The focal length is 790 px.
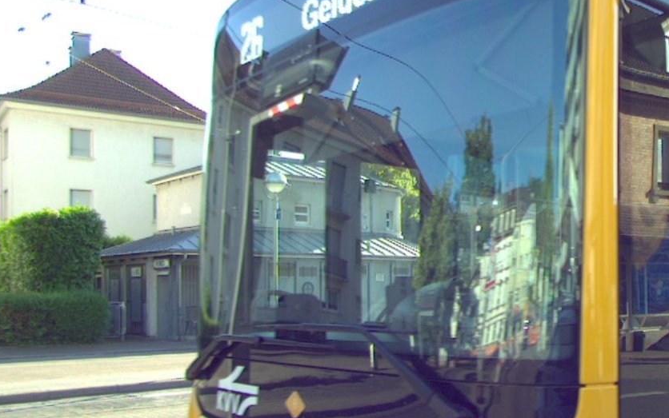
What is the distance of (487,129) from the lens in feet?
16.2

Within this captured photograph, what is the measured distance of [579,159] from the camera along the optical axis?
215 centimetres

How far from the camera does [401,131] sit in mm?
3015

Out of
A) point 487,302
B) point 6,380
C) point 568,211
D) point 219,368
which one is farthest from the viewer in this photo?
point 6,380

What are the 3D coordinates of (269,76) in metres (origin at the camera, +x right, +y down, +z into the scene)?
(-0.26, -0.54, 3.51)

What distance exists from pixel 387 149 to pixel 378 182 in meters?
0.20

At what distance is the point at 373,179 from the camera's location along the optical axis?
4778mm

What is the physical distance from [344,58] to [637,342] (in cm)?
157

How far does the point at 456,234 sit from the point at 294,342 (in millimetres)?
948

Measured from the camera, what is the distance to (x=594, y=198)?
7.30 feet

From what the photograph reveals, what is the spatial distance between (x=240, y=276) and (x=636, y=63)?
2.50m

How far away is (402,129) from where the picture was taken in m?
3.01

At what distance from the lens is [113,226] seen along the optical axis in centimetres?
4204

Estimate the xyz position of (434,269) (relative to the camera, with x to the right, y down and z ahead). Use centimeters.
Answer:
(46, 26, 355)

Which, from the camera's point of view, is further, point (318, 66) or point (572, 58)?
point (318, 66)

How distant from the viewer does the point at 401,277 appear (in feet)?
10.8

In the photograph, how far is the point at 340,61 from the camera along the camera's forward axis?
3.23 metres

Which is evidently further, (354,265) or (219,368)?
(354,265)

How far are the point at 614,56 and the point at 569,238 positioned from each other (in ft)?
1.69

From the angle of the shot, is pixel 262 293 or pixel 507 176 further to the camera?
pixel 507 176

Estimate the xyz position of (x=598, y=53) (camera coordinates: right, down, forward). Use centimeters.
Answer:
(75, -43, 222)

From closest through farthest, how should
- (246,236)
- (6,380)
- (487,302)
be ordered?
1. (487,302)
2. (246,236)
3. (6,380)

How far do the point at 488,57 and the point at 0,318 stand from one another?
21.2 meters
